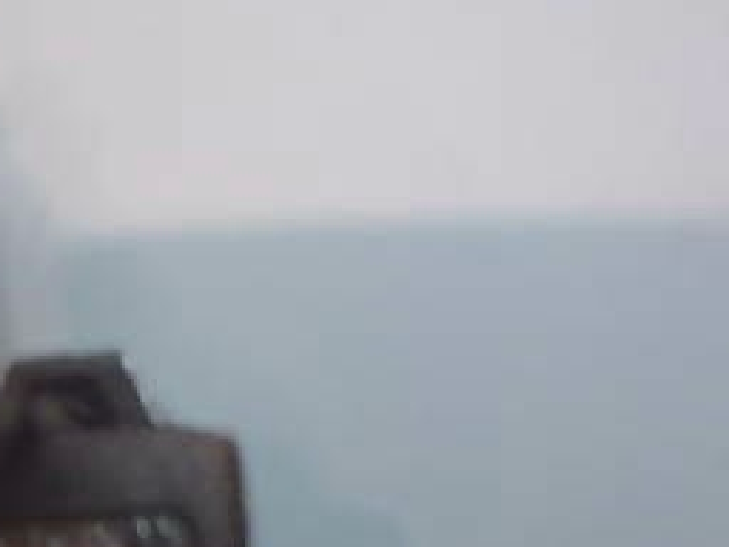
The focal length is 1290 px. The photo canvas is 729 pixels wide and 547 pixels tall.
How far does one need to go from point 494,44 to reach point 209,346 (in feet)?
0.117

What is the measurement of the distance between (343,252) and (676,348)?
2.8 centimetres

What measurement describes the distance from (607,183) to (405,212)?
17 millimetres

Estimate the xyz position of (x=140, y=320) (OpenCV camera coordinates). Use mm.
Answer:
(-19, 4, 110)

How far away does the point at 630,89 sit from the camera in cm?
11.4

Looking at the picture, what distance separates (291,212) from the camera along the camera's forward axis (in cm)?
11.2

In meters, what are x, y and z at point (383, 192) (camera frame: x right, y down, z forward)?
(0.002, -0.007, 0.112)

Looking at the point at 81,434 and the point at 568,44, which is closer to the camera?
the point at 81,434

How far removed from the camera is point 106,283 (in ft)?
0.364

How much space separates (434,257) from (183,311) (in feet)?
0.071

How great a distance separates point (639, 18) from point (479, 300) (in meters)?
0.028

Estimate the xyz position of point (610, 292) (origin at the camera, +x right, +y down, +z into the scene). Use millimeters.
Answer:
(20, 2, 110)

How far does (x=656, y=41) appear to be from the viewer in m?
0.115

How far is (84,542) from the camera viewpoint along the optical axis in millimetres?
92

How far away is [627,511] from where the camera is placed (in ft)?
0.348

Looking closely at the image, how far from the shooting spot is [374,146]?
0.113m

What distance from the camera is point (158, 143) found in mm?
113

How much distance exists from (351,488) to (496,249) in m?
0.023

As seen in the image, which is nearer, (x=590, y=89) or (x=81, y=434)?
(x=81, y=434)

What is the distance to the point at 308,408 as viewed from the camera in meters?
0.108
